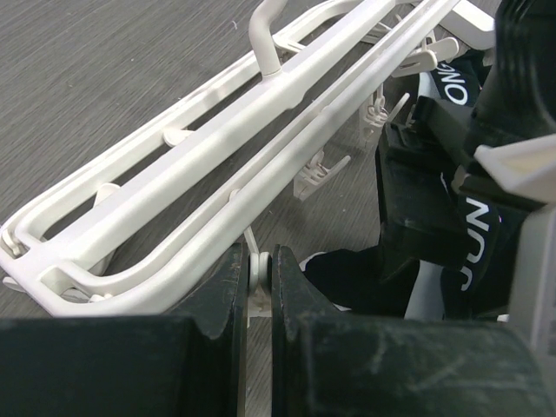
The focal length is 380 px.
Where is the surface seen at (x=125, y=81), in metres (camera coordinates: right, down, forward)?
(-0.120, -0.100, 0.290)

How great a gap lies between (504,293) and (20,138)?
0.31 meters

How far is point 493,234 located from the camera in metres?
0.21

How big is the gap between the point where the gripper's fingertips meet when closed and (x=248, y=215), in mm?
17

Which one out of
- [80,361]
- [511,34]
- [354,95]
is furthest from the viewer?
[354,95]

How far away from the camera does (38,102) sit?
266 millimetres

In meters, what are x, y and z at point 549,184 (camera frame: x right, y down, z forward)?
(0.065, -0.006, 0.091)

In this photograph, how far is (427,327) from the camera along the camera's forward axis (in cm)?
3.4

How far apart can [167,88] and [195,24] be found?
0.279 ft

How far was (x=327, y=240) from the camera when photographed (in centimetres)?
24.7

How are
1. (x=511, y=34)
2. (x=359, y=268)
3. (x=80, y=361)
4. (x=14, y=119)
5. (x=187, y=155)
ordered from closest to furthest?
(x=80, y=361)
(x=511, y=34)
(x=187, y=155)
(x=359, y=268)
(x=14, y=119)

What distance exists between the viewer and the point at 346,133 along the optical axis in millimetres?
296

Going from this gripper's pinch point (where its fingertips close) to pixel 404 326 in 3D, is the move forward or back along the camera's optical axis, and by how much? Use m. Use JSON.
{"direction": "back", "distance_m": 0.115}

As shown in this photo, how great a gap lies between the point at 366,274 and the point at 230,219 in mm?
107

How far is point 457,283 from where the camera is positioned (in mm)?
215

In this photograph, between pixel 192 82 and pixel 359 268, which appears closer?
pixel 359 268

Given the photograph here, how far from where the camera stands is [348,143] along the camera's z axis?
0.29m

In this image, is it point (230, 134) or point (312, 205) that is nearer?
point (230, 134)

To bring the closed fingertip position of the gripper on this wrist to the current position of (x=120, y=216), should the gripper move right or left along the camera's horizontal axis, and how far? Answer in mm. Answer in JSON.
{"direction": "left", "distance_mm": 54}

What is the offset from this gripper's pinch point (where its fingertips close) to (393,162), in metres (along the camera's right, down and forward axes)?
(0.055, -0.037, 0.003)

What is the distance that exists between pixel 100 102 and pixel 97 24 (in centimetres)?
9.3

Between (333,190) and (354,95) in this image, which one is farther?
(333,190)

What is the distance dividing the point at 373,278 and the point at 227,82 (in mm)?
167

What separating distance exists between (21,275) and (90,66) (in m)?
0.22

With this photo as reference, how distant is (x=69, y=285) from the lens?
133 mm

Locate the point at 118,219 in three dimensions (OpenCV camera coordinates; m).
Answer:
(-0.064, 0.004, 0.147)

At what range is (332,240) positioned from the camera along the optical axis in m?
0.25
